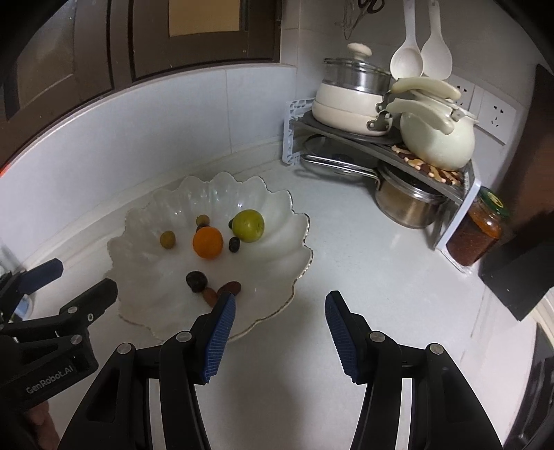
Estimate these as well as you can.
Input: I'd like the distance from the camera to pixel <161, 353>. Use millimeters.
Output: 62 millimeters.
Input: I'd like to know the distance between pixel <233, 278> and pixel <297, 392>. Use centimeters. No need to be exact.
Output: 17 centimeters.
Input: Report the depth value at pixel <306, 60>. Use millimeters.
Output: 386 millimeters.
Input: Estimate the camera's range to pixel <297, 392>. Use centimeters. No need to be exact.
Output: 19 centimeters.
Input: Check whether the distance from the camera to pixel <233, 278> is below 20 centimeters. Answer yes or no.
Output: No.
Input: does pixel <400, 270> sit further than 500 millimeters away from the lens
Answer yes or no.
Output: No.
